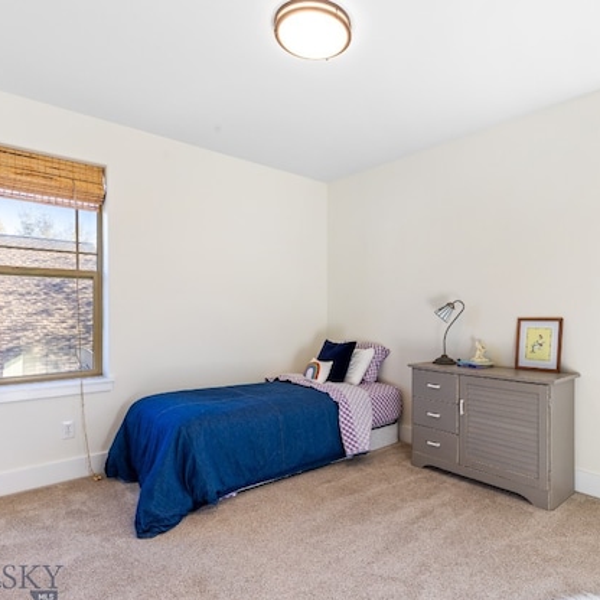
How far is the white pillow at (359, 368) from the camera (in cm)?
385.0
